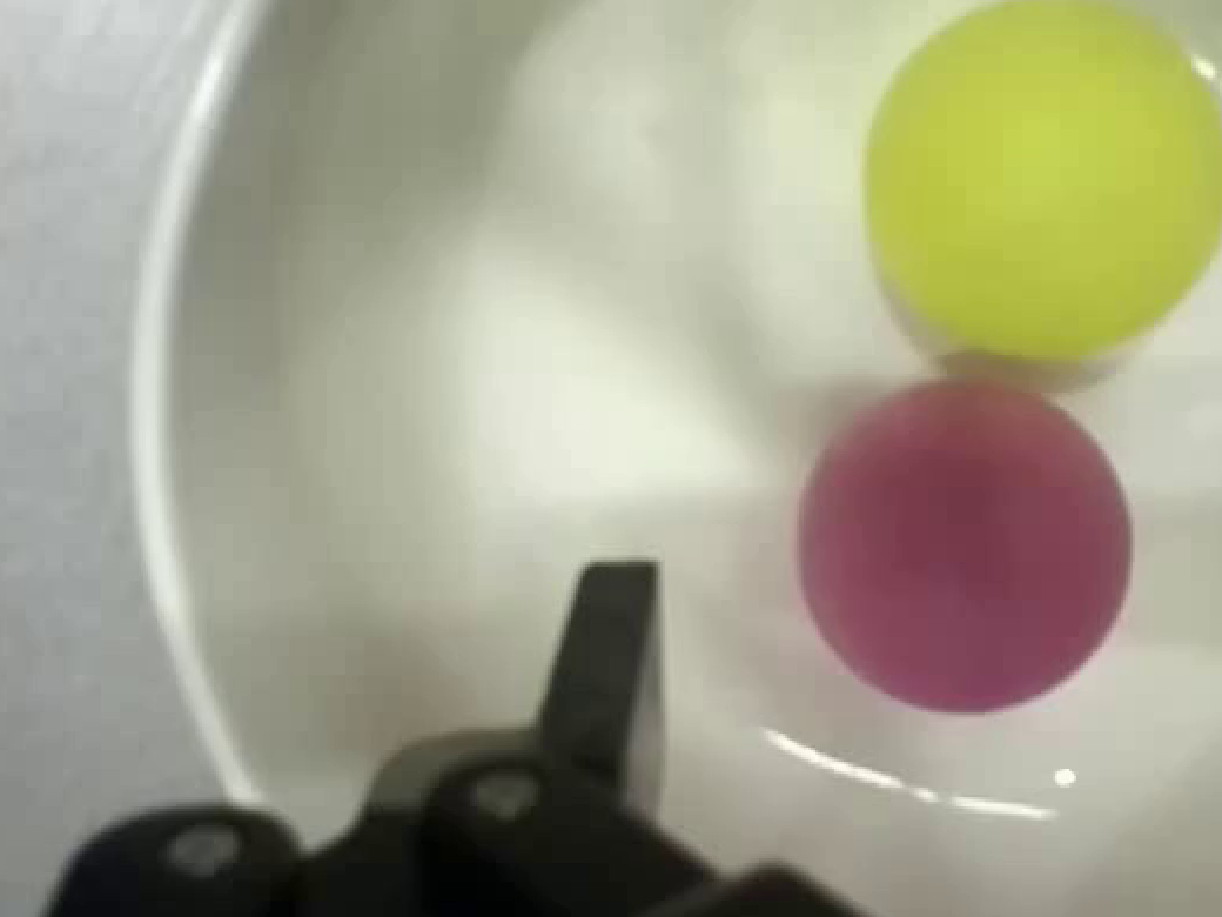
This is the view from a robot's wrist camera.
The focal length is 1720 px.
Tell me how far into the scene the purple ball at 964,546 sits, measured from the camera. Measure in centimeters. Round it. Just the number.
20
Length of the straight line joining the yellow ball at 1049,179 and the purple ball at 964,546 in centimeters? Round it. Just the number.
5
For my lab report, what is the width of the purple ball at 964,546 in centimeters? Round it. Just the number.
4
